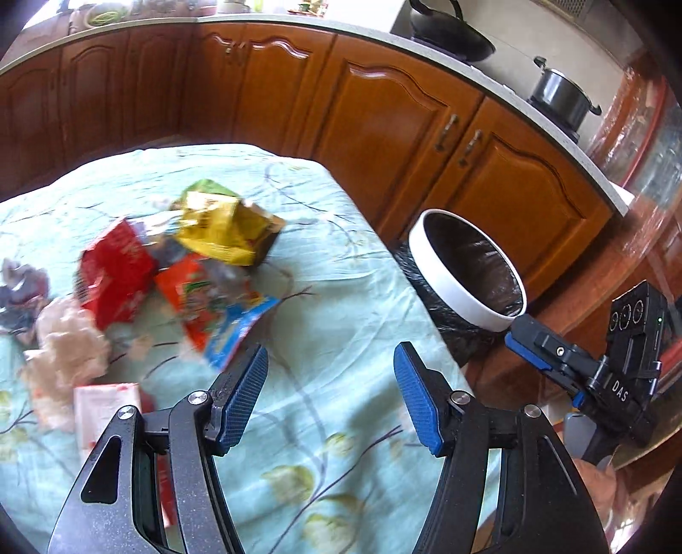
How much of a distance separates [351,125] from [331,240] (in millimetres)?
578

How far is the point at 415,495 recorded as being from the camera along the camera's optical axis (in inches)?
5.40

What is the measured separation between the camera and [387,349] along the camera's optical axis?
0.708 feet

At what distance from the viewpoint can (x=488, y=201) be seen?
576 mm

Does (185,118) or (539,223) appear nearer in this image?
(539,223)

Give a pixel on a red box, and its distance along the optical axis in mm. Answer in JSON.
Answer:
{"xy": [115, 277], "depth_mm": 138}

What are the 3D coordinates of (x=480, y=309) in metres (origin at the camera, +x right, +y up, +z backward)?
(0.167, -0.032, -0.253)

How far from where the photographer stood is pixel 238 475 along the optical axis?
0.121m

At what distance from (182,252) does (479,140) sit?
0.669 metres

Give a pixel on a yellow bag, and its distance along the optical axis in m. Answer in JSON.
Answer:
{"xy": [226, 230], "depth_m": 0.165}

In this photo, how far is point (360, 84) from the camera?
0.593m

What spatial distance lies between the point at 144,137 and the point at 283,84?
0.911m

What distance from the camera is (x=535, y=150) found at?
1.399ft

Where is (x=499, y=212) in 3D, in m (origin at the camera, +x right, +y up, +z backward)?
(0.451, 0.179, -0.570)

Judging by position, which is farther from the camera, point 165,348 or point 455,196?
point 455,196

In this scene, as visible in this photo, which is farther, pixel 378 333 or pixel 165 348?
pixel 378 333

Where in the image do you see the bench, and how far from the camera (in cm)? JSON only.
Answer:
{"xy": [349, 298], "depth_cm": 24.2}

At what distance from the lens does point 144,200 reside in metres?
0.238

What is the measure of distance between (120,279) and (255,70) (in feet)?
3.276

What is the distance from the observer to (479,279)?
0.410 m
